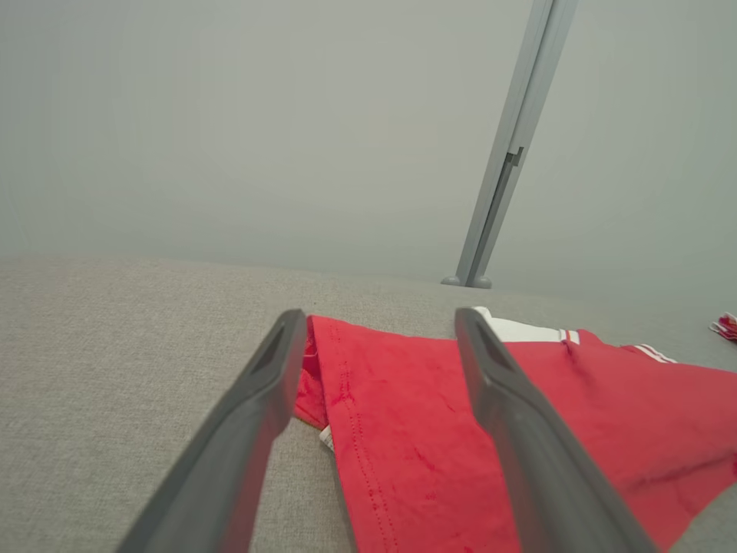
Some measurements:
Operator: Estimate the camera's range to the surface at (219,442). Answer in centimeters. Format: JSON
Robot: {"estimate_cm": 6.7}
Operator: Would you say the red hem at (338,401) or the surface at (357,180) is farther from the camera? Format: JSON
Robot: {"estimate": "surface at (357,180)"}
Operator: The surface at (508,309) or the surface at (454,399): which one is farther away from the camera? Format: JSON
Robot: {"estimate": "surface at (508,309)"}
Operator: Please tell me the depth of the surface at (444,394) as seen from the camera. Answer in centimeters. Format: JSON
Robot: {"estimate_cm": 24.0}
Operator: Less than 50 centimetres between the lens and the surface at (614,328)? Format: JSON
Robot: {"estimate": true}
Operator: how far between the surface at (127,29) and the red hem at (338,401)
Answer in centimeters. Format: JSON
Robot: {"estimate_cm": 60.2}
Operator: What's the depth to the surface at (127,29) in centimeters? Format: JSON
Robot: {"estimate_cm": 52.1}
Operator: how far apart the surface at (508,309) and the surface at (444,394)
Answer in centimeters. Format: JSON
Robot: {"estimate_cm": 20.2}
